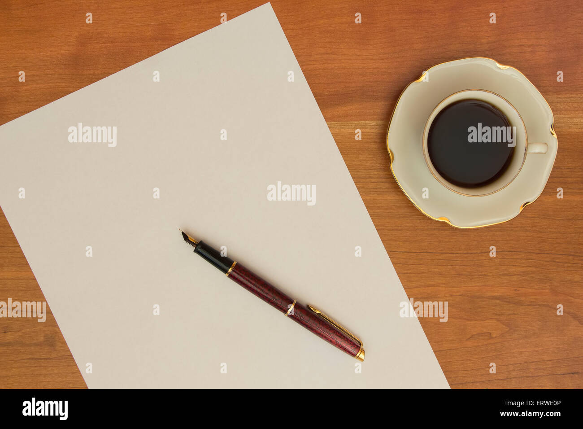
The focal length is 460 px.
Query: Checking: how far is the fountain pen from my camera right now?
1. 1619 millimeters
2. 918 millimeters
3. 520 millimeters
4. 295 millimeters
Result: 4
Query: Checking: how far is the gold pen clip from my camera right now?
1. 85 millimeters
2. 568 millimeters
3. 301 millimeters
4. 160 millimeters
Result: 3
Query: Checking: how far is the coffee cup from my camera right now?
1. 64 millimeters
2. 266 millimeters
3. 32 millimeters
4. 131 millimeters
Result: 2
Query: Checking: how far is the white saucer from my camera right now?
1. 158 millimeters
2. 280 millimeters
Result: 2
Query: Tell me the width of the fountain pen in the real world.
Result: 10 millimeters.
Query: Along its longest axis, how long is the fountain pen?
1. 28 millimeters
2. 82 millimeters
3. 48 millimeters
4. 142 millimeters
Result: 4
